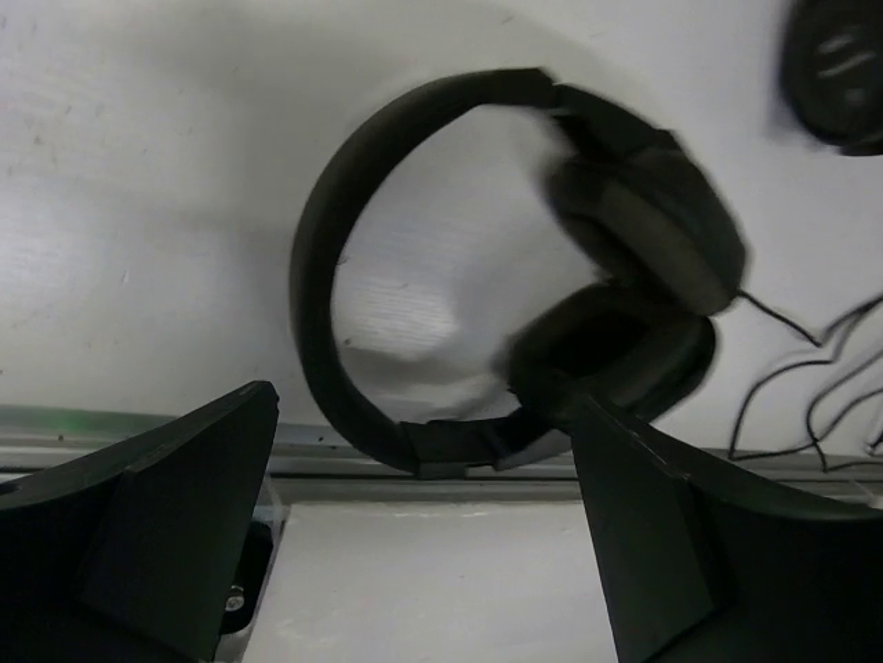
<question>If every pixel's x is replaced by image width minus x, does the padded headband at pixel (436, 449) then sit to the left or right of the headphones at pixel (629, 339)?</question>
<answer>right</answer>
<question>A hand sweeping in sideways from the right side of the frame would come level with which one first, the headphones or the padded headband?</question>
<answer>the headphones</answer>
